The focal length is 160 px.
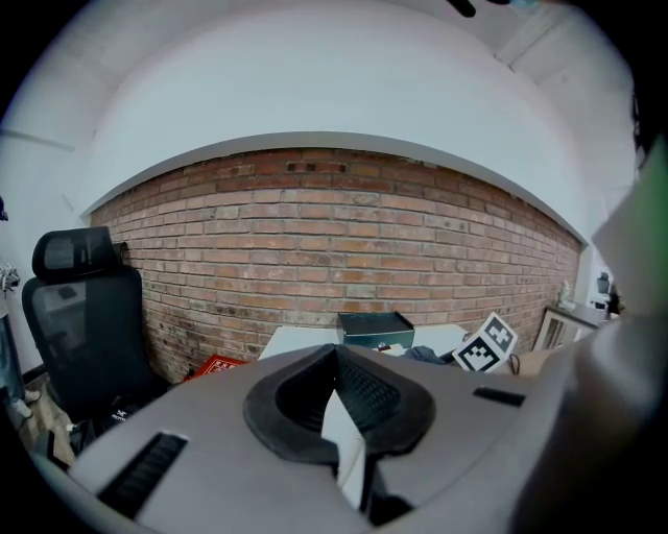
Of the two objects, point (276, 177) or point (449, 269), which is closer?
point (276, 177)

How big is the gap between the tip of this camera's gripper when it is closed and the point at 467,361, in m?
0.23

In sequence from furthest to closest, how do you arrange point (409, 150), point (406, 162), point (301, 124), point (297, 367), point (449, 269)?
point (449, 269), point (406, 162), point (409, 150), point (301, 124), point (297, 367)

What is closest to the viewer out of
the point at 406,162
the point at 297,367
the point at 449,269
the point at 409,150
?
the point at 297,367

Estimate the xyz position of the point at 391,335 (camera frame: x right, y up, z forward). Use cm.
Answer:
(18.5, -21.7, 46.2)

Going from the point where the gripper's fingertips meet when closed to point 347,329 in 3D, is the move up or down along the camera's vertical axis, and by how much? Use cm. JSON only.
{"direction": "down", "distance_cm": 14.5}

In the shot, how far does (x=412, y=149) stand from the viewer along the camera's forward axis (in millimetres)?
433

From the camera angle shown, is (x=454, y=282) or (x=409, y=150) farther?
(x=454, y=282)

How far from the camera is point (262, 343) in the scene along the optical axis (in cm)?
62.5

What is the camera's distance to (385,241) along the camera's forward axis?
573mm

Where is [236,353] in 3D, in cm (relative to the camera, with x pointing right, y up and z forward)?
(-47.0, -41.5, 63.4)

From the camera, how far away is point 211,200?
0.54 metres

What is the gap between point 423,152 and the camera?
437mm

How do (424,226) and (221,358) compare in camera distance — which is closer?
(424,226)

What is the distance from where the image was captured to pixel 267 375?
6.6 cm

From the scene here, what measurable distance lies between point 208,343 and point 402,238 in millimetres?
1034

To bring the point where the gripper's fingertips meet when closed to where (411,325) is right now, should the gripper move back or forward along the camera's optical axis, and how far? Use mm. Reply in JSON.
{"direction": "forward", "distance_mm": 374}

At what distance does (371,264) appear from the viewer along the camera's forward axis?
0.58 meters

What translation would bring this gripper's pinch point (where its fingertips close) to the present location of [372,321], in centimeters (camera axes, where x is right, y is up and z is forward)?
(12.9, -14.1, 42.7)

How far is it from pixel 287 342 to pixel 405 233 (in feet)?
1.94

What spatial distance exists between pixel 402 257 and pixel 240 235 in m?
0.64

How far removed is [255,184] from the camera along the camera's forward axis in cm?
53.9

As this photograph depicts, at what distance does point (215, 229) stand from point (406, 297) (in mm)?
841

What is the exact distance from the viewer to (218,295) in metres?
0.60

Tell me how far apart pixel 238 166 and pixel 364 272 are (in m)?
0.68

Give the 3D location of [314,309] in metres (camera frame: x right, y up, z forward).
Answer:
(-0.075, -0.165, 0.604)

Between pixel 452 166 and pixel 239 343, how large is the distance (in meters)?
1.20
